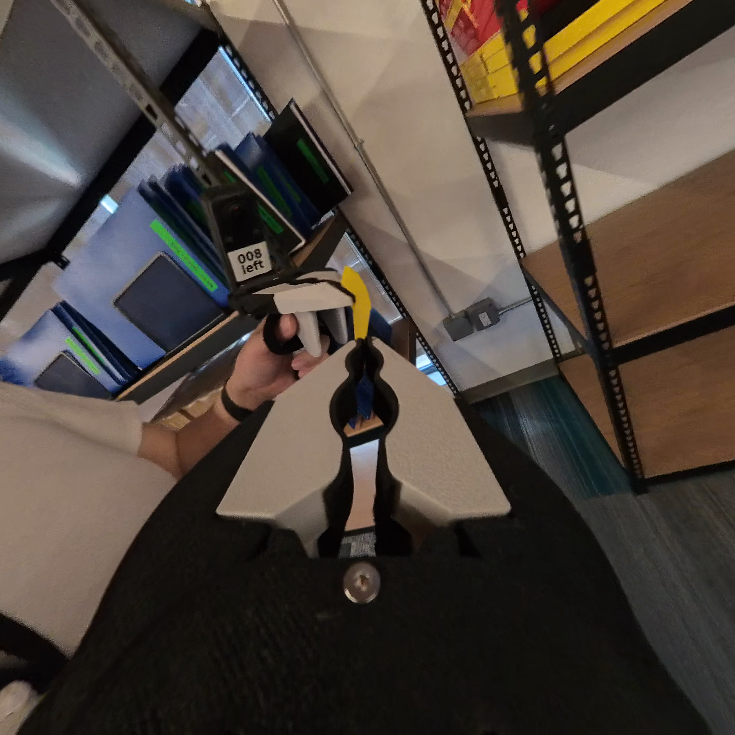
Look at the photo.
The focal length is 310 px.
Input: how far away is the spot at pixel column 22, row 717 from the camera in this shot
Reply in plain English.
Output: The camera sees the spot at pixel column 22, row 717 at a depth of 17.6 cm.
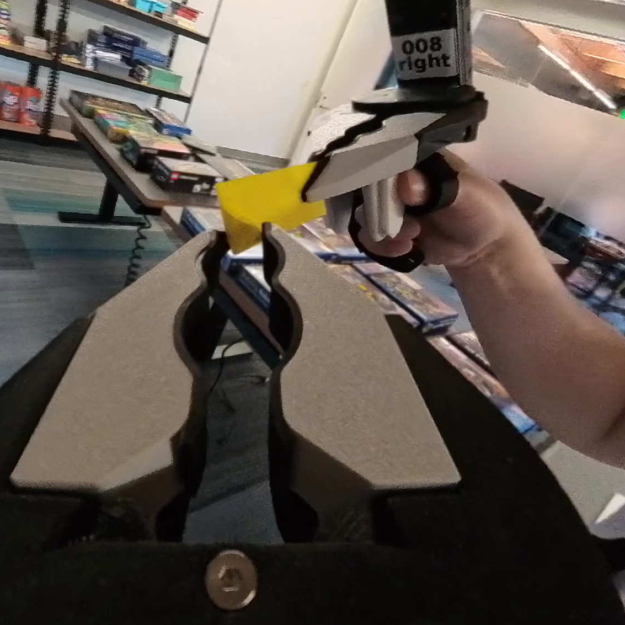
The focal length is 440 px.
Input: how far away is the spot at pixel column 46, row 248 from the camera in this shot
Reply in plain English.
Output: The camera sees the spot at pixel column 46, row 248 at a depth of 214.3 cm.
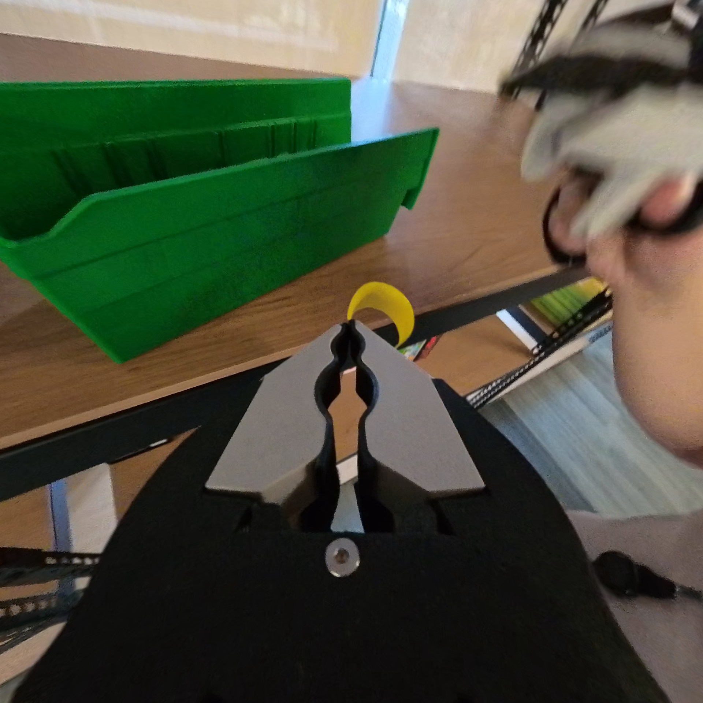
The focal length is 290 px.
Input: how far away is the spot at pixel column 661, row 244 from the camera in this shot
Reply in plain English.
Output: The camera sees the spot at pixel column 661, row 244 at a depth of 16.6 cm.
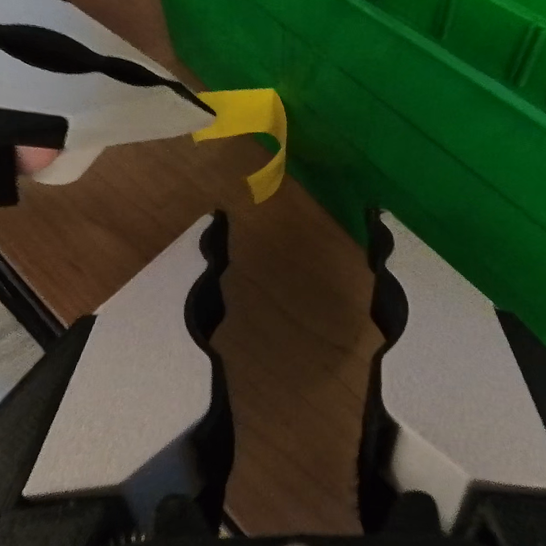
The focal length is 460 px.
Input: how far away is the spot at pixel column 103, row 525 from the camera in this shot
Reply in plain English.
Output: The camera sees the spot at pixel column 103, row 525 at a depth of 6.2 cm.
